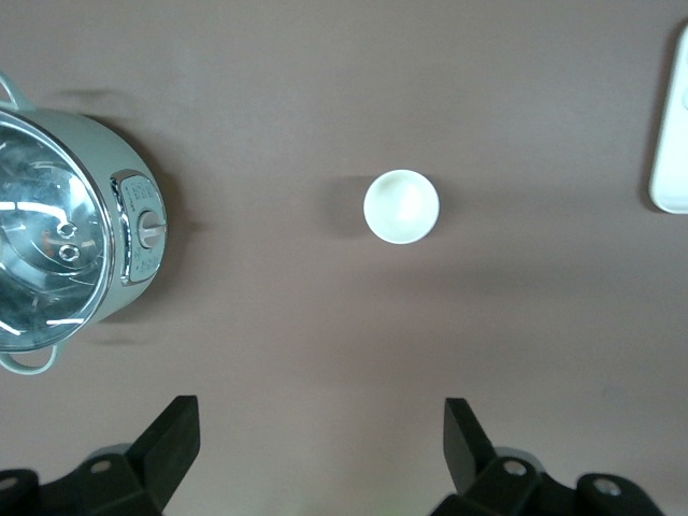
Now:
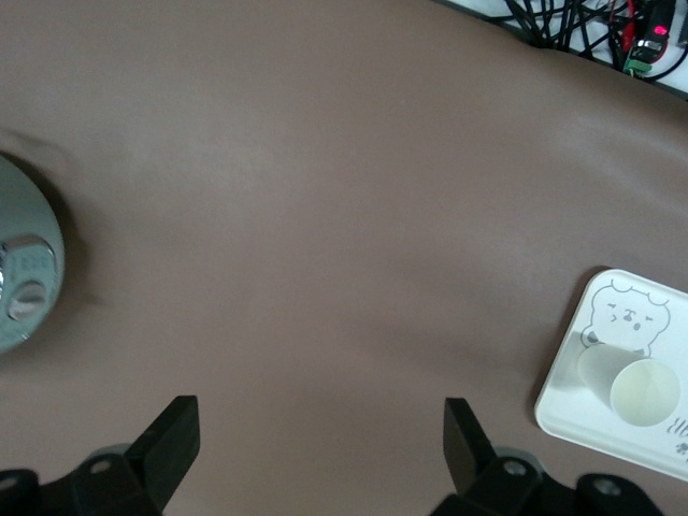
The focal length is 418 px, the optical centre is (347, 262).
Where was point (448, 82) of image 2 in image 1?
out of view
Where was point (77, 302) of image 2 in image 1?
[184, 233]
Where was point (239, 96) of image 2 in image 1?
out of view
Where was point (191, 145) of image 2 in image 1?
[235, 42]
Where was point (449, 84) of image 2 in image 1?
out of view
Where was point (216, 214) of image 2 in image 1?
[281, 103]
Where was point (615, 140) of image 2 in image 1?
out of view
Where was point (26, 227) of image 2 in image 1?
[123, 163]
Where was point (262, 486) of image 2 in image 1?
[403, 349]
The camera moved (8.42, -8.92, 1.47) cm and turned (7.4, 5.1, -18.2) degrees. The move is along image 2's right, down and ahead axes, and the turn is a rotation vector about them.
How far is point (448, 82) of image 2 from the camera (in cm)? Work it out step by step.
In image 1: out of view, so can't triangulate
Depth ≈ 47.6 cm
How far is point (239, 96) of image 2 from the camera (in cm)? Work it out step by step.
In image 1: out of view, so can't triangulate
Depth ≈ 47.5 cm
